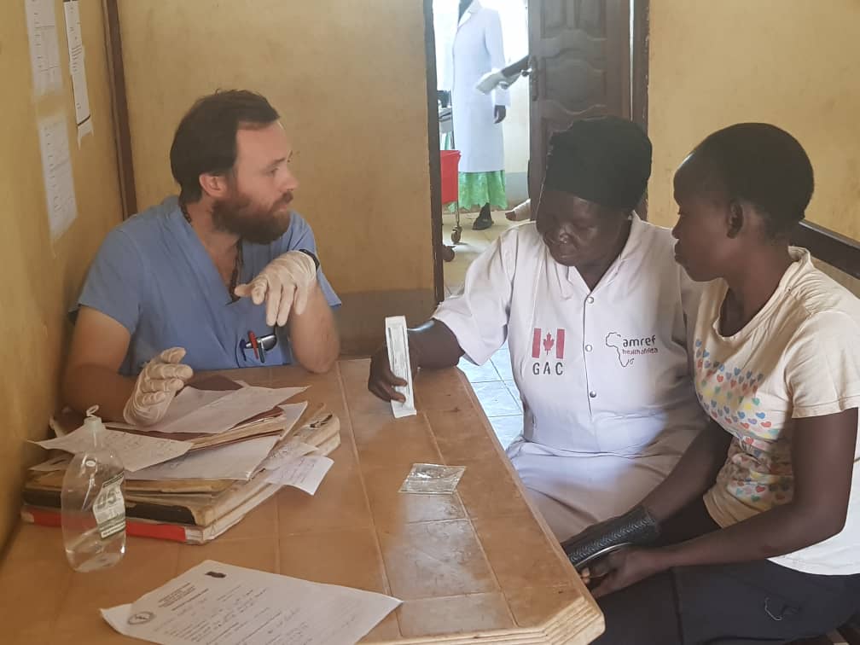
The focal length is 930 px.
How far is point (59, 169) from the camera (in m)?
1.896
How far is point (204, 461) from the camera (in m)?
1.328
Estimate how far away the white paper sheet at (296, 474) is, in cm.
137.7
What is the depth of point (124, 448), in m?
1.373
